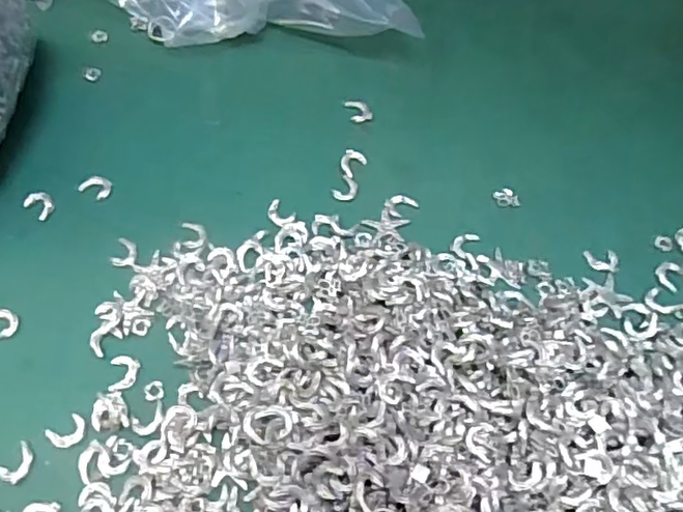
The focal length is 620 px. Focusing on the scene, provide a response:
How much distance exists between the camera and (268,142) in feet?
1.346

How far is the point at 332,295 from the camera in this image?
1.155ft

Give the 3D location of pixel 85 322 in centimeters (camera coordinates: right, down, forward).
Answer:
(-14.1, 3.7, 33.7)

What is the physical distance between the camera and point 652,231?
1.335 ft

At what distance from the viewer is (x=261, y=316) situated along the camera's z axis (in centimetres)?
34.1

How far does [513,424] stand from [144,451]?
0.182m

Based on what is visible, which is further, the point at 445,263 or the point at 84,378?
the point at 445,263

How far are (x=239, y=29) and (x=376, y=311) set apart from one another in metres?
0.229

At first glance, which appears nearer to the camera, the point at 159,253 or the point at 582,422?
the point at 582,422

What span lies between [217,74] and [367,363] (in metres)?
0.233

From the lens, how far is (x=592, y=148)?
0.438 meters

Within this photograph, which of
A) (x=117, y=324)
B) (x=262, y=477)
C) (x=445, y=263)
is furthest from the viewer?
(x=445, y=263)

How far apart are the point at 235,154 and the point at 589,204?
0.231 metres

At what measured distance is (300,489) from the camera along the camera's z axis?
0.293m

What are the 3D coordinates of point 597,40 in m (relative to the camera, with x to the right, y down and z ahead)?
(0.193, -0.163, 0.486)

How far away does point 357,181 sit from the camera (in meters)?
0.402

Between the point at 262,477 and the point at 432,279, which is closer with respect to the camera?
the point at 262,477

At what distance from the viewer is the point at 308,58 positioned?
444 millimetres

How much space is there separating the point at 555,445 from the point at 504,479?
3.1 cm

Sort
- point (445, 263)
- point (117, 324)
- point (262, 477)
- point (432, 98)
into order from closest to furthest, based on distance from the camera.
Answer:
point (262, 477) < point (117, 324) < point (445, 263) < point (432, 98)

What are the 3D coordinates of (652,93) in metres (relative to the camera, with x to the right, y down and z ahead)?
(0.225, -0.118, 0.468)

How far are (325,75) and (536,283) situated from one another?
201 mm

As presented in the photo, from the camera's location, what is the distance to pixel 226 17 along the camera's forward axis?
42.6cm
